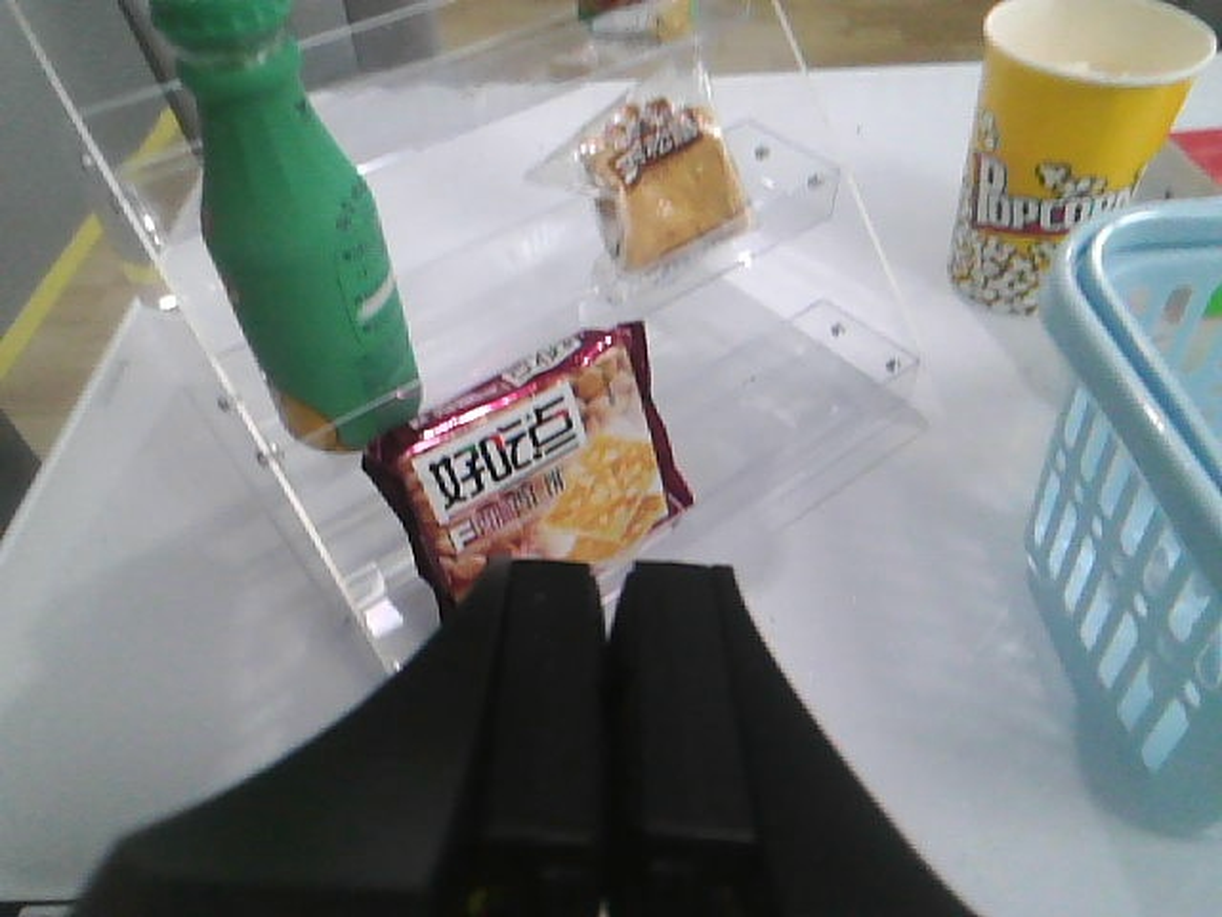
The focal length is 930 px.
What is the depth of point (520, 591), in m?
0.11
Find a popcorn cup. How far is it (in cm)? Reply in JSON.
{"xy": [1089, 77], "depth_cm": 48.6}
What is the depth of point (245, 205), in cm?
33.7
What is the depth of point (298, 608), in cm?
49.1
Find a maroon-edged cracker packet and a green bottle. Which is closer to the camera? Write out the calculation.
Maroon-edged cracker packet: pixel (545, 463), depth: about 42.4 cm
Green bottle: pixel (294, 239), depth: about 34.4 cm
Compare the depths: 34.4 < 42.4
Closer to the camera: green bottle
